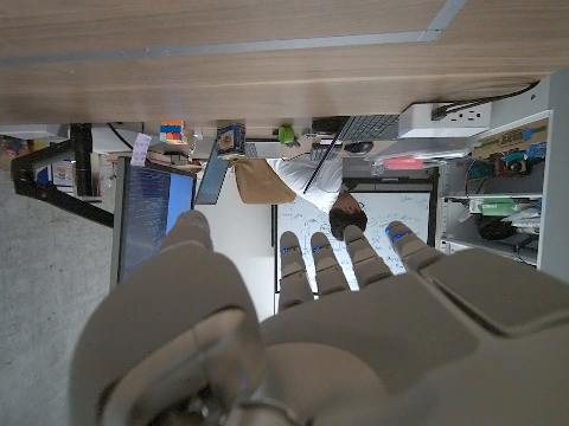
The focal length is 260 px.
In this image, the depth of point (155, 187) is roughly 0.81 m.
Subtracting the depth of point (556, 146) from that of point (279, 207) gives 1.12 m.
Of the pair point (373, 23) and point (253, 173), the one farther out is point (253, 173).
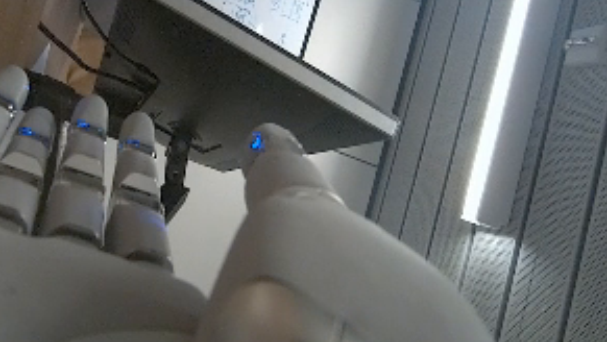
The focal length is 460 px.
In this image, the depth of point (516, 167) is roughly 1.92 m.
Subtracting the depth of point (238, 94) from that of point (522, 290) gives 1.18 m.
Of the pair point (512, 36) and point (180, 17), the one farther out is point (512, 36).
